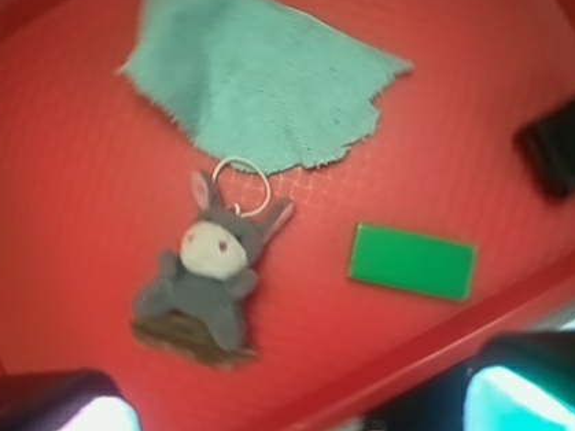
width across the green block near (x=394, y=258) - 3 centimeters
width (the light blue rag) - 9 centimeters
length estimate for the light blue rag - 13 centimeters
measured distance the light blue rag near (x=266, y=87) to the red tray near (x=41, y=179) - 14 centimeters
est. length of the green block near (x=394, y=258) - 6 centimeters
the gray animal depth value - 21 centimeters
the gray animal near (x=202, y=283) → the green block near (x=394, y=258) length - 9 centimeters
